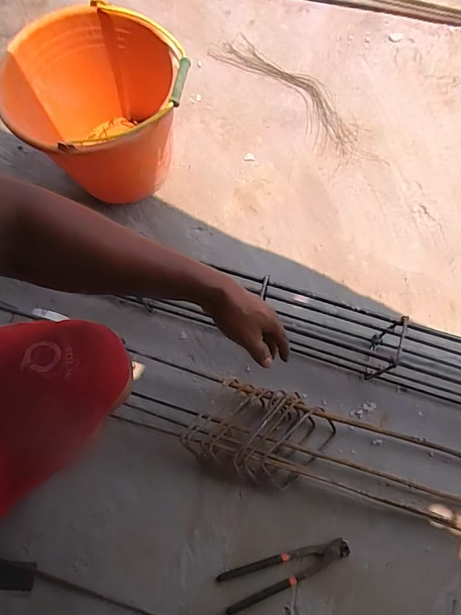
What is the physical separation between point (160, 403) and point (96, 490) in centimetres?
21.4

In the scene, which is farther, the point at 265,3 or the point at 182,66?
the point at 265,3

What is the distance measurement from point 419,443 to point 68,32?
104.0 cm

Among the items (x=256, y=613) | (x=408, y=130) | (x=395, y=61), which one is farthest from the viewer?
(x=395, y=61)

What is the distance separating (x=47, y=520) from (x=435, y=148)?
3.657 feet

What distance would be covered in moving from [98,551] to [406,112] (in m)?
1.148

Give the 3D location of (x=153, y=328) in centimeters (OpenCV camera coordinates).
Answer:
(-16.0, 4.8, 87.4)

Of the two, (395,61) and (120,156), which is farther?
(395,61)

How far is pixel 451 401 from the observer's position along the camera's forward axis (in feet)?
2.542

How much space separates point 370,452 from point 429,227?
49.6cm

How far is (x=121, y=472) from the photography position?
2.538 ft

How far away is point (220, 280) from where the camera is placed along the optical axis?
485 mm

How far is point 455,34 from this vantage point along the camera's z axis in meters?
1.135

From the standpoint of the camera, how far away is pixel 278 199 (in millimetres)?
975

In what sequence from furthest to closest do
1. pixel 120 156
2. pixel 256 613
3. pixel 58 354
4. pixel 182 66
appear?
pixel 120 156 > pixel 182 66 > pixel 256 613 > pixel 58 354

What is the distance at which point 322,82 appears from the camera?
3.535 ft

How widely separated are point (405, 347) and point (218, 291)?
481mm

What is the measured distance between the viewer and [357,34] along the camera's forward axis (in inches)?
45.19

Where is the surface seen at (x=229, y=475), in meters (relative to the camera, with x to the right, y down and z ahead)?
(-0.001, 0.318, 0.757)

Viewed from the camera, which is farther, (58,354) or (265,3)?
(265,3)

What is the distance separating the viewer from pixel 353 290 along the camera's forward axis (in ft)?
2.870

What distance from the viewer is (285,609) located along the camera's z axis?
67.7cm

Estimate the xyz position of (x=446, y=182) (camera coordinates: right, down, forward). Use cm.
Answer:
(47.1, -26.4, 96.1)
